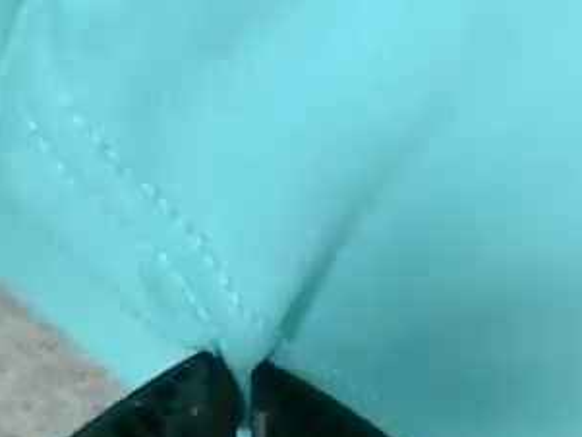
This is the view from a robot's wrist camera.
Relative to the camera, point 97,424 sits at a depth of 11 centimeters.
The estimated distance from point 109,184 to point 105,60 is 2 centimeters.
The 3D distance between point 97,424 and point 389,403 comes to 5 centimeters.
